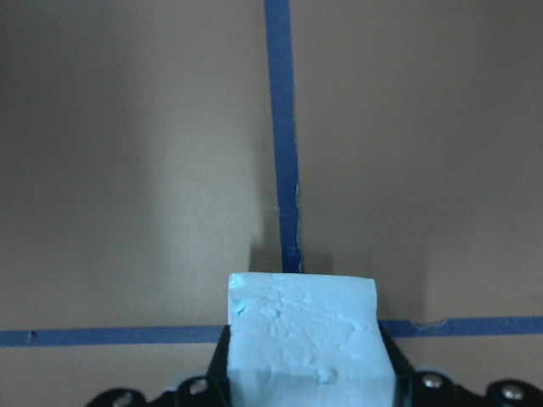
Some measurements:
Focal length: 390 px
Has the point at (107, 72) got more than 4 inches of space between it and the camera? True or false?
true
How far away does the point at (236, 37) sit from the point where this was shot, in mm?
160 millimeters
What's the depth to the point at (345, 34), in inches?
6.2 inches
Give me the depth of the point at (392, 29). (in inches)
6.1 inches
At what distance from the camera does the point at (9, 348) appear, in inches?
8.3 inches
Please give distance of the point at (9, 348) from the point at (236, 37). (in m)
0.200 meters
